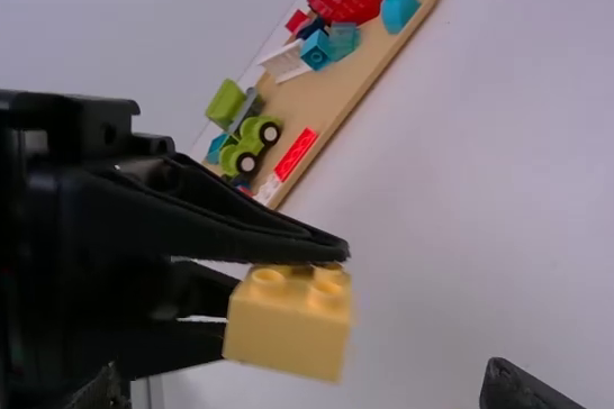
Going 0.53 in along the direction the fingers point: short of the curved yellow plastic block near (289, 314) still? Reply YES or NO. YES
